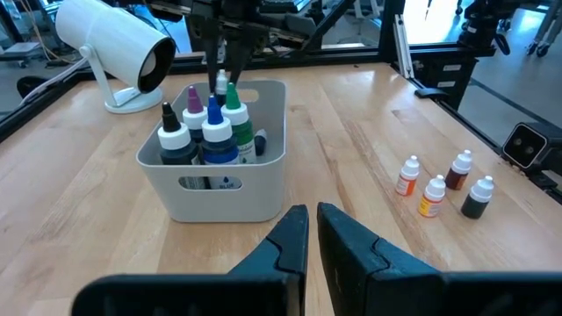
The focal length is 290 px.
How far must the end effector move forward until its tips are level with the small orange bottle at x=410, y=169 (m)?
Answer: Measured along the approach axis, the fingertips are short of the small orange bottle at x=410, y=169 by 0.198 metres.
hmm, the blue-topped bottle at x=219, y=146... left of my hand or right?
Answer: Compared with the jaws, the blue-topped bottle at x=219, y=146 is off to the left.
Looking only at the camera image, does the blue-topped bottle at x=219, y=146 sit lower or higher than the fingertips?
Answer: The blue-topped bottle at x=219, y=146 is higher in the camera image.
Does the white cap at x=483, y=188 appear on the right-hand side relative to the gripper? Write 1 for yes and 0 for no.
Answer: 1
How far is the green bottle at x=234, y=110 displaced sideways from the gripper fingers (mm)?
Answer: To be in line with the green bottle at x=234, y=110, the fingertips should slide 62 millimetres to the left.
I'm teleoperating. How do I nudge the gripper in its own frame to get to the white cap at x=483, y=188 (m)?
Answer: The hand-frame displacement from the fingertips to the white cap at x=483, y=188 is 0.187 metres to the right, 0.065 metres down and 0.156 metres forward.
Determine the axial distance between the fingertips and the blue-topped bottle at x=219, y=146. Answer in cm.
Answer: In the pointing direction, the distance still to close between the jaws and the blue-topped bottle at x=219, y=146 is 16.6 centimetres.
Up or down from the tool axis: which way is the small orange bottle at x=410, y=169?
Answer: To aim directly at the small orange bottle at x=410, y=169, the end effector must shift, in its own frame, down.
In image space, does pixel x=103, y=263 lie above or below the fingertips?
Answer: In the shot, pixel x=103, y=263 is below the fingertips.
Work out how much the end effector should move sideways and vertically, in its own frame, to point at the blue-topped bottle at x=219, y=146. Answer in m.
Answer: In the gripper's own frame, pointing the fingers straight at the blue-topped bottle at x=219, y=146 calls for a shift of 0.072 metres to the left and 0.025 metres down.
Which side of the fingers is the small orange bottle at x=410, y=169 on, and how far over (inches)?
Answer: Measured left/right from the fingertips, the small orange bottle at x=410, y=169 sits 5.2 inches to the right.
